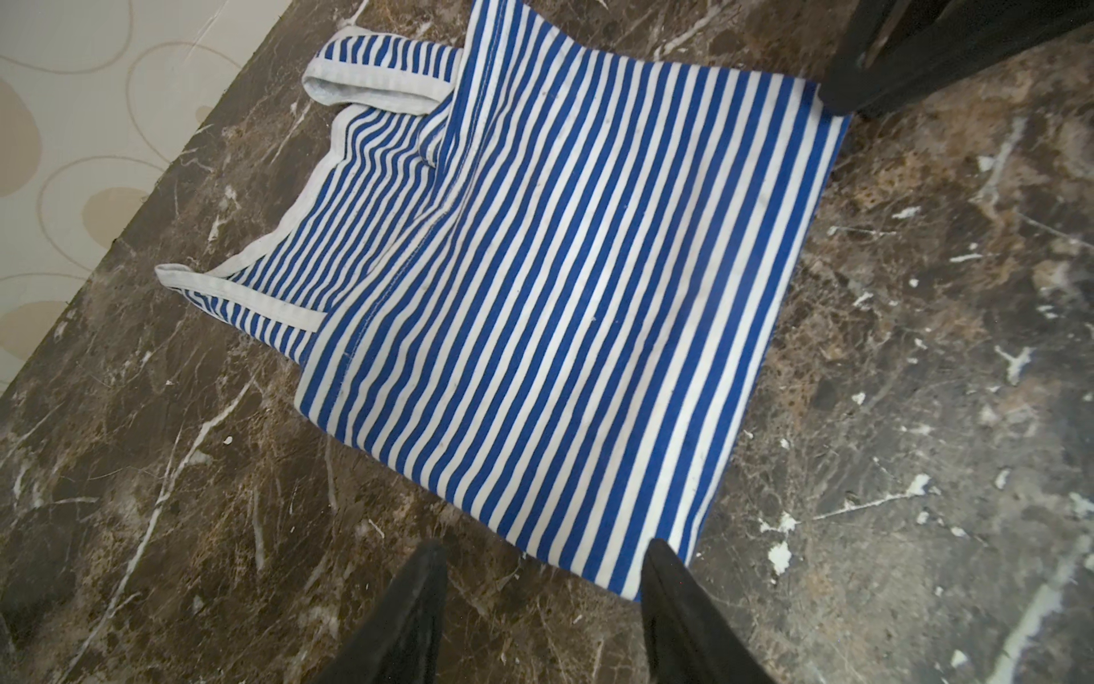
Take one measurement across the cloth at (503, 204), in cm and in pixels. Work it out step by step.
Actual size: about 24.3 cm
Edges: (401, 473), (567, 37)
Size in pixels = sqrt((567 - 401)^2 + (473 - 37)^2) = 467 px
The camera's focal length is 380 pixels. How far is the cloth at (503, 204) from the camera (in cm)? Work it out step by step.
Depth = focal length * actual size / size in pixels = 380 * 24.3 / 467 = 19.8 cm
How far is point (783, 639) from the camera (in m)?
0.14
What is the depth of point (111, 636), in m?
0.22
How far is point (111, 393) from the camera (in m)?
0.27
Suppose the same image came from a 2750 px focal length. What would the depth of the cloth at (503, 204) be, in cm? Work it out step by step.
Depth = focal length * actual size / size in pixels = 2750 * 24.3 / 467 = 143.1 cm
